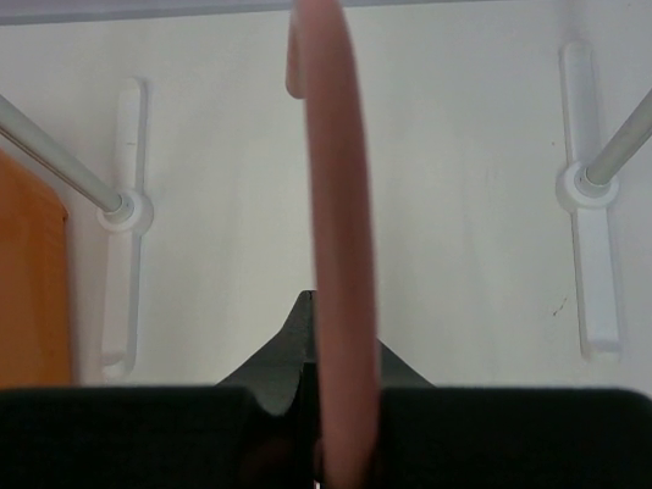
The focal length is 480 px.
Is the point at (200, 337) out past 1200 millimeters from the camera?
[A] No [B] Yes
=> [A] No
Where along the depth axis is the point at (56, 207), counting from the camera?
[A] 2277 millimeters [B] 1416 millimeters [C] 881 millimeters [D] 548 millimeters
=> [D] 548 millimeters
closer to camera: the point at (29, 28) or the point at (399, 282)?
[A] the point at (29, 28) [B] the point at (399, 282)
=> [B] the point at (399, 282)
How far into the scene is the point at (474, 23), counting from the camera?
[A] 382 millimeters [B] 241 millimeters [C] 965 millimeters [D] 607 millimeters
=> [D] 607 millimeters
What's the distance between the point at (29, 28) and the point at (335, 228)?
[A] 1267 millimeters [B] 820 millimeters
=> [B] 820 millimeters
Is the point at (265, 294) more remote from the camera than the point at (335, 228)?
[A] Yes [B] No
=> [A] Yes
What's the distance between the point at (56, 207) and the point at (399, 282)?
[A] 398 millimeters [B] 200 millimeters
=> [A] 398 millimeters
